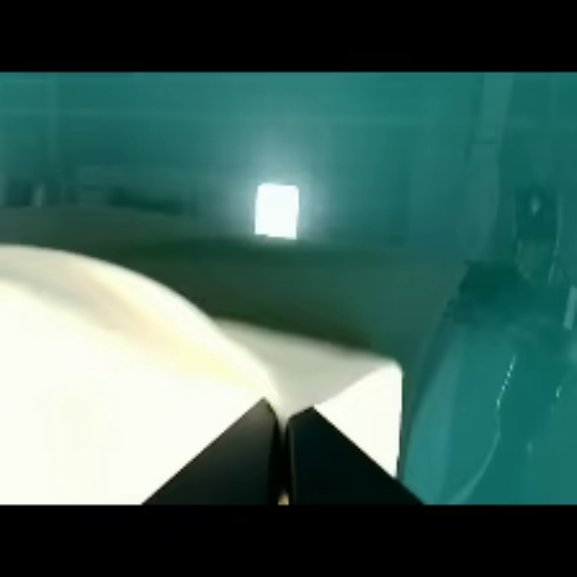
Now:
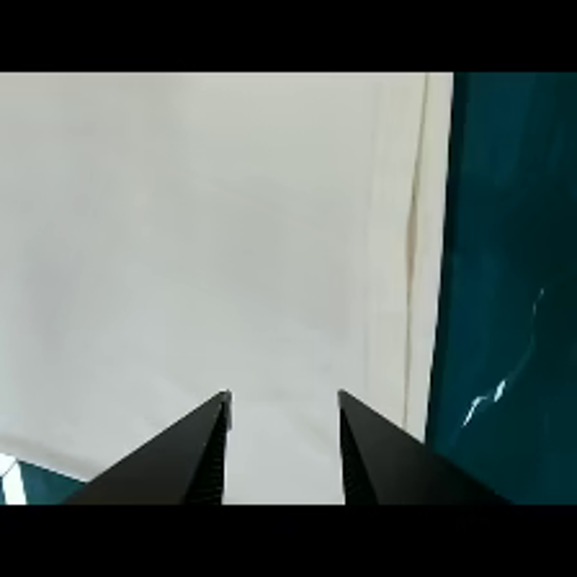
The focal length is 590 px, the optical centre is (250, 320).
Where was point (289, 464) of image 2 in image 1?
out of view
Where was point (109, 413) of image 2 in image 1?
out of view
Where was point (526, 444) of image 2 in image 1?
out of view
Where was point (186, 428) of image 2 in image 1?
on the gripper
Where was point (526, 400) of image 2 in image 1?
out of view
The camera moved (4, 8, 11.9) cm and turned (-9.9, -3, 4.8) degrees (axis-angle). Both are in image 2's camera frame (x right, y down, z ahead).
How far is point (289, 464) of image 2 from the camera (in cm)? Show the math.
In image 1: out of view, so can't triangulate
Depth by eye ≈ 35.8 cm
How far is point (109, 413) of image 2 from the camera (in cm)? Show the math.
In image 1: out of view, so can't triangulate
Depth by eye ≈ 40.3 cm
